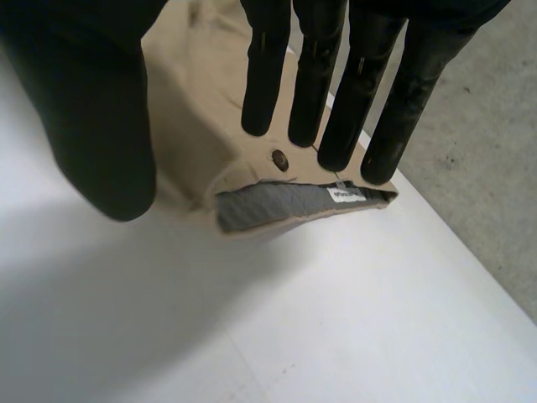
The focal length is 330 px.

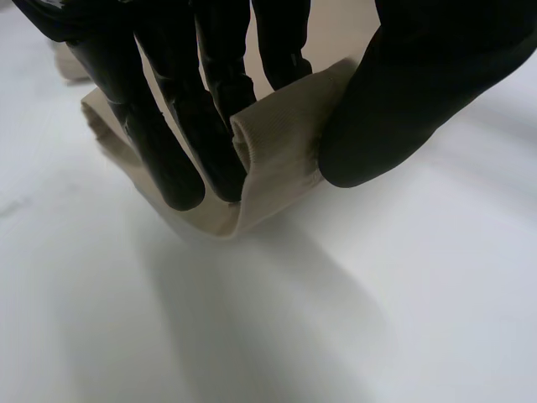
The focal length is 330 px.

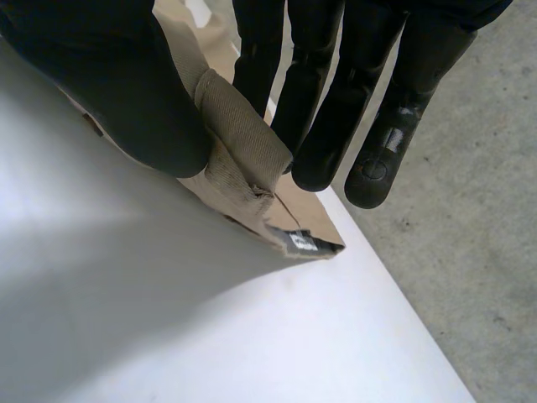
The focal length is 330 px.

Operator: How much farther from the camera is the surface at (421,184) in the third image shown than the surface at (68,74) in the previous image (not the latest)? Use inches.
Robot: 3.5 inches
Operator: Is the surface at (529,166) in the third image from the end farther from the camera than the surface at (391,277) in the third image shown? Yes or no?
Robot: no
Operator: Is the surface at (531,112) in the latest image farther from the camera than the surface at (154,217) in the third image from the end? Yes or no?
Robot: yes
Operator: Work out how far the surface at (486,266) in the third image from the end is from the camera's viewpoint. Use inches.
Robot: 22.1 inches
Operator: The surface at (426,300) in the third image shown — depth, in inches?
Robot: 22.8 inches
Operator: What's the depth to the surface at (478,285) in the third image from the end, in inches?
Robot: 20.3 inches
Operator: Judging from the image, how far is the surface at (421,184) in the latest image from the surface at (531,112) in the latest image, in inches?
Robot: 7.3 inches
